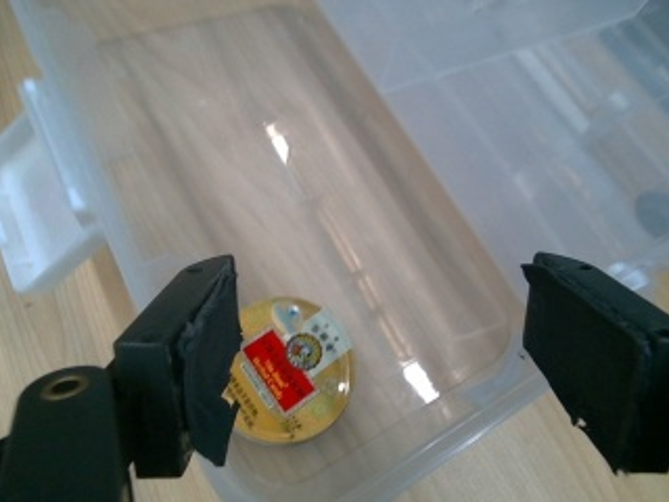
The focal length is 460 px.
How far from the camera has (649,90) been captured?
385mm

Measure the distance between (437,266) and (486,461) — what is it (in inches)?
4.44

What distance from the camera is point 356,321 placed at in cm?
26.0

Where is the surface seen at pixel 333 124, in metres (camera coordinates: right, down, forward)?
(0.000, -0.088, 0.317)

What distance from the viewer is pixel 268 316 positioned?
22.5 centimetres

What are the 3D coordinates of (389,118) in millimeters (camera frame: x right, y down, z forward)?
(40, -96, 327)

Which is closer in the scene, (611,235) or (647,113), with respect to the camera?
(611,235)

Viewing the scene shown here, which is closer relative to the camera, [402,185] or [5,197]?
[5,197]

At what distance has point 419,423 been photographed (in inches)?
9.60

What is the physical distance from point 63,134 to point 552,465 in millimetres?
283

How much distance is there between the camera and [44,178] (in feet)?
0.618

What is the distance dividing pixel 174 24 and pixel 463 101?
0.222 m

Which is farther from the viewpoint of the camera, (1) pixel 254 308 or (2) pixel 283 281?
(2) pixel 283 281

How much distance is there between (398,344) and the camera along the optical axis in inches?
10.19

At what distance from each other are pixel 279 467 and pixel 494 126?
0.904ft

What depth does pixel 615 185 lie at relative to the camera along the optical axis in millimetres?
336

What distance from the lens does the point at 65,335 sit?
23.3 cm
